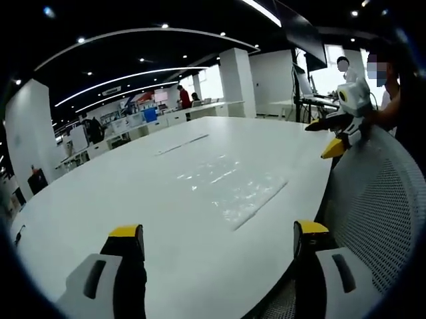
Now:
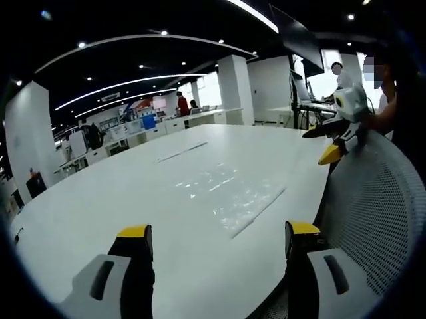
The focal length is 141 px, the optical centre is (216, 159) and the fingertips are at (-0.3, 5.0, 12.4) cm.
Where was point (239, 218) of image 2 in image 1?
[242, 210]
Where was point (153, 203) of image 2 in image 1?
[153, 195]
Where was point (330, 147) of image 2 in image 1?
[333, 141]
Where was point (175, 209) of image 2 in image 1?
[176, 201]
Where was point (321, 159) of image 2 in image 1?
[323, 153]
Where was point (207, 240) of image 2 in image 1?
[208, 232]
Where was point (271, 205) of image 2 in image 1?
[274, 198]
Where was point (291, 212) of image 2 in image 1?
[293, 205]
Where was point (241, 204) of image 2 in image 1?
[243, 196]
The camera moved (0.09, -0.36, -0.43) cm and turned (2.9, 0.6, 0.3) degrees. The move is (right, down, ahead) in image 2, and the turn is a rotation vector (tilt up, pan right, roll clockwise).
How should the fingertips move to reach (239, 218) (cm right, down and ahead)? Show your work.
Same point in image 1: (242, 210)
Lens distortion: small
With the camera's turn undone = (242, 210) rotated by (-2.9, -0.6, -0.3) degrees = (241, 218)
Disparity in x = 241 − 239 = 2 px, too small to triangulate
Depth ≈ 24.2 cm
Right of the camera ≈ 4.3 cm
Down from the camera ≈ 10.9 cm
From the fingertips = (right, down, depth) − fingertips = (4.3, 10.9, 24.2) − (-0.3, 5.0, 12.4) = (4.6, 5.9, 11.8) cm
Is that point where the fingertips would close? no
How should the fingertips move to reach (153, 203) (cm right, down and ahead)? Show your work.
Same point in image 1: (153, 195)
Lens distortion: too large to triangulate
Depth ≈ 31.9 cm
Right of the camera ≈ -15.8 cm
Down from the camera ≈ 10.9 cm
From the fingertips = (right, down, depth) − fingertips = (-15.8, 10.9, 31.9) − (-0.3, 5.0, 12.4) = (-15.5, 5.9, 19.5) cm
Is that point where the fingertips would close? no
